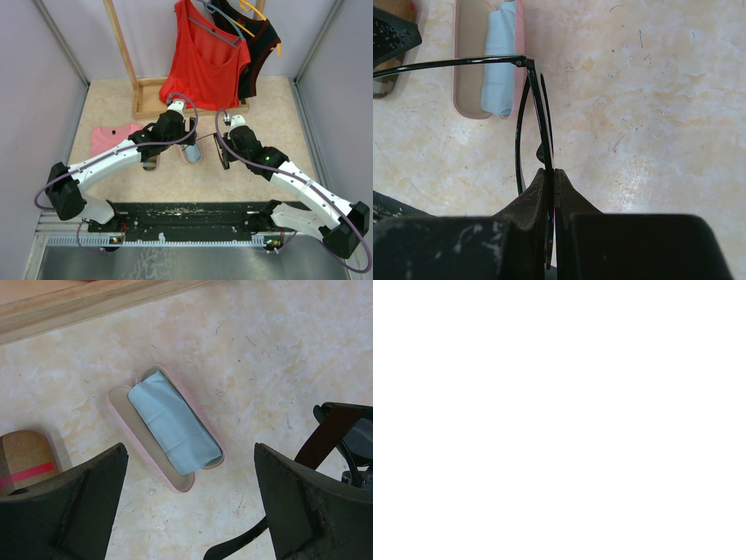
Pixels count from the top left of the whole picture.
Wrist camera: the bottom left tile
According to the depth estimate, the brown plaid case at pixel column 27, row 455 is 26 cm from the camera.
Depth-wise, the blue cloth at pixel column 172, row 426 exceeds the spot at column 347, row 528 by 25 cm.
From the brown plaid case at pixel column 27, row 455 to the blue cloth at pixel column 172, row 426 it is 17 cm.
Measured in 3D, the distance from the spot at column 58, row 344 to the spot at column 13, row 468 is 17 cm.
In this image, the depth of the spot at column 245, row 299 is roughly 37 cm.
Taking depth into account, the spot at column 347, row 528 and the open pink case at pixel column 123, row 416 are 25 cm apart.
